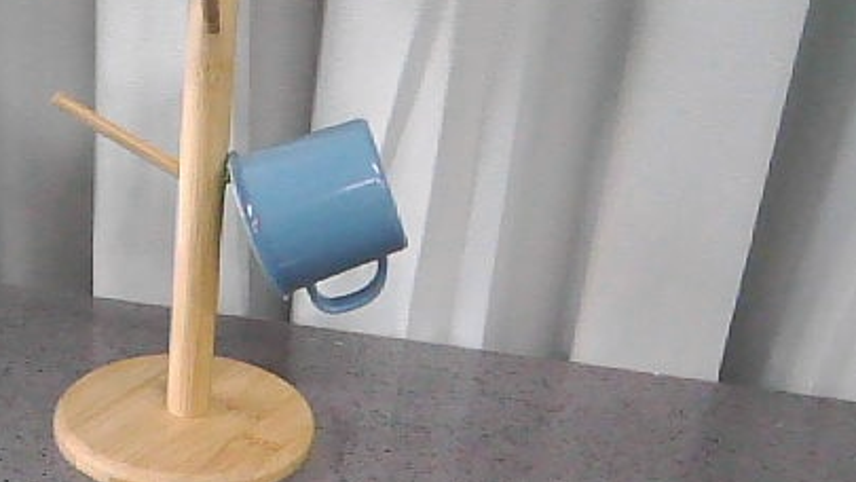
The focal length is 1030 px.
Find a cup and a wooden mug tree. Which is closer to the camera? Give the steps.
Cup: at (313, 195), depth ≈ 46.5 cm
Wooden mug tree: at (187, 423), depth ≈ 52.5 cm
Comparison: 46.5 < 52.5
Answer: cup
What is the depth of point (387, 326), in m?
0.680
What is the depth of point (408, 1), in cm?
58.3
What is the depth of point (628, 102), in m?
0.606
